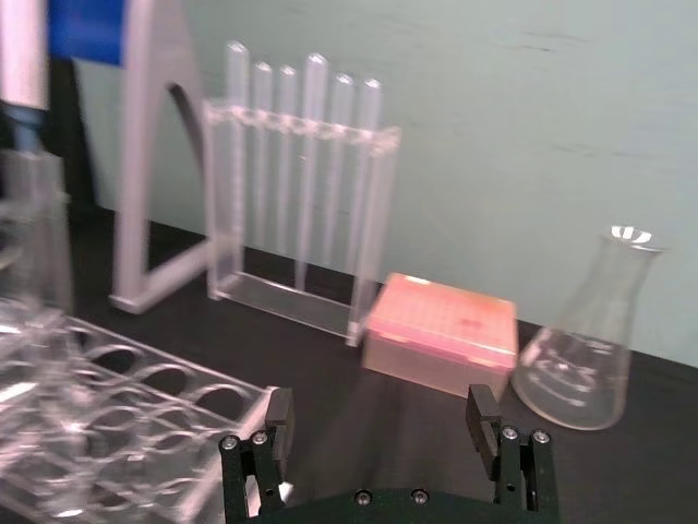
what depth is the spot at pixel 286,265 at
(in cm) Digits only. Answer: 50.7
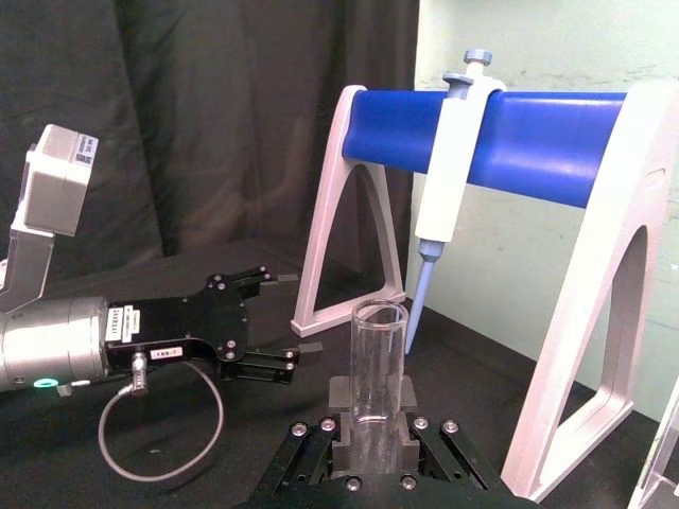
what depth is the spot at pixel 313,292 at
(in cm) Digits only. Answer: 51.0
